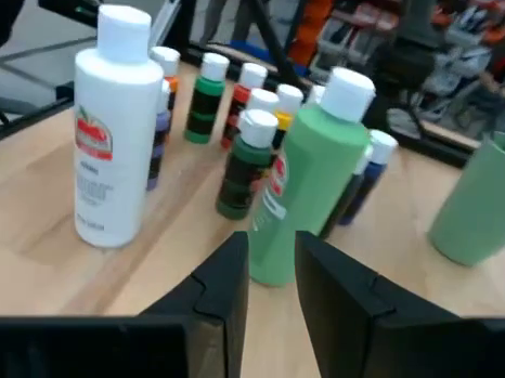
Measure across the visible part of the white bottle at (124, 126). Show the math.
Physical size ≈ 4.6 cm
Edges: (74, 125), (155, 127)
Size in pixels = √((155 - 74)² + (127 - 125)²) = 81 px
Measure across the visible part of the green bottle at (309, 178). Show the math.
Physical size ≈ 4.5 cm
Edges: (277, 163), (341, 193)
Size in pixels = √((341 - 277)² + (193 - 163)²) = 71 px
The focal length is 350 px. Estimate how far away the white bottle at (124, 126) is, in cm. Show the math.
Distance from the camera = focal length × physical size / size in pixels = 350 × 4.6 / 81 = 19.9 cm
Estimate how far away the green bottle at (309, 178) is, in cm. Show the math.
Distance from the camera = focal length × physical size / size in pixels = 350 × 4.5 / 71 = 22.2 cm
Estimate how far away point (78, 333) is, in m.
0.035
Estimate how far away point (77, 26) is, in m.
2.933
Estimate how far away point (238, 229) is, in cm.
31.8
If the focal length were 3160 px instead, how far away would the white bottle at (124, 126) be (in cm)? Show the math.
Distance from the camera = focal length × physical size / size in pixels = 3160 × 4.6 / 81 = 179.5 cm
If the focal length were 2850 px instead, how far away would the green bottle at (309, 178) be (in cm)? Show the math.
Distance from the camera = focal length × physical size / size in pixels = 2850 × 4.5 / 71 = 180.6 cm
